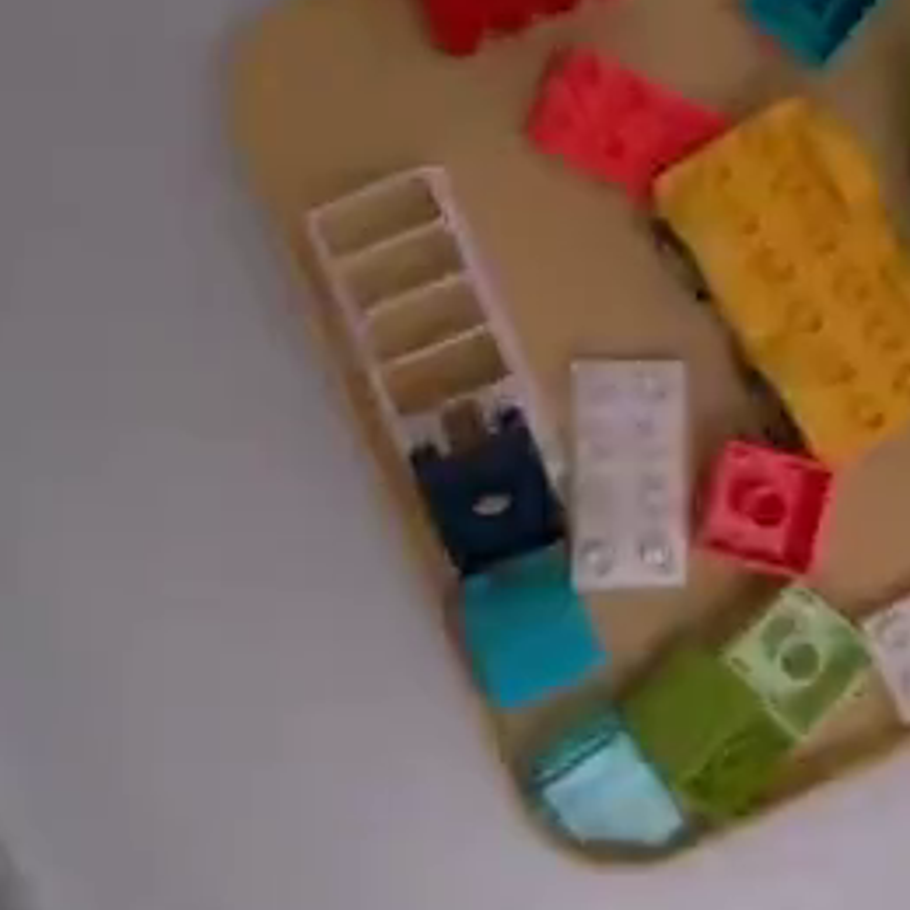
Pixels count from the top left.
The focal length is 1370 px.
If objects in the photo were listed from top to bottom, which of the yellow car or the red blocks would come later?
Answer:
The yellow car.
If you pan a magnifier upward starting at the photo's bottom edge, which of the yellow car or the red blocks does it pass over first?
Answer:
The yellow car.
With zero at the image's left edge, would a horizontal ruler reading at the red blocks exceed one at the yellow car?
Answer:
No.
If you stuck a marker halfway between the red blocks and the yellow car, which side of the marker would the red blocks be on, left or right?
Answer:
Left.
